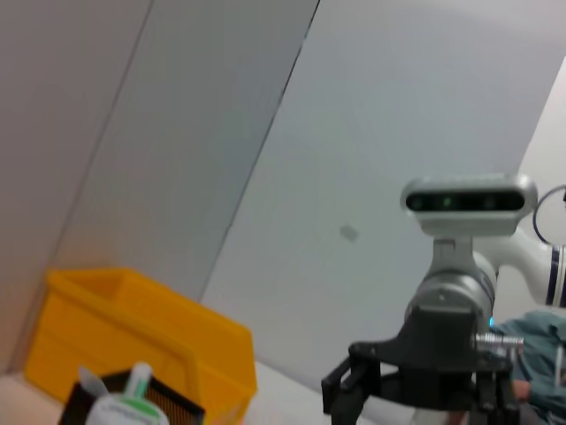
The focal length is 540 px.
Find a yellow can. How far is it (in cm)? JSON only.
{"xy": [133, 328], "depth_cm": 51.4}
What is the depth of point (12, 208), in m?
0.48
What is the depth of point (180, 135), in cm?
68.3
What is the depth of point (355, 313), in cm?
88.1
